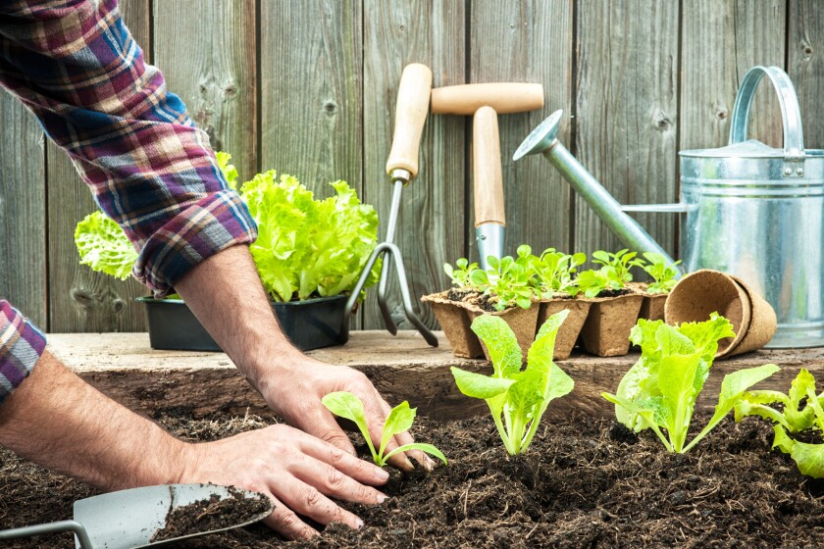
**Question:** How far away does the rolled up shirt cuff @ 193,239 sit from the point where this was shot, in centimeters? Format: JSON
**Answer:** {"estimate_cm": 130.7}

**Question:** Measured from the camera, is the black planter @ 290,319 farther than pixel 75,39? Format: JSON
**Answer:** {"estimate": true}

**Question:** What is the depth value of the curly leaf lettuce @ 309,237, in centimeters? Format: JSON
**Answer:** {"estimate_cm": 165.8}

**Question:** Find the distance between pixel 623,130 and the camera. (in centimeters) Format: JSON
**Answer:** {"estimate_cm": 184.2}

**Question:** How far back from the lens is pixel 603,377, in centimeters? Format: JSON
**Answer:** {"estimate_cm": 147.8}

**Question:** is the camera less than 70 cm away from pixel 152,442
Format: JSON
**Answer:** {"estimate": false}

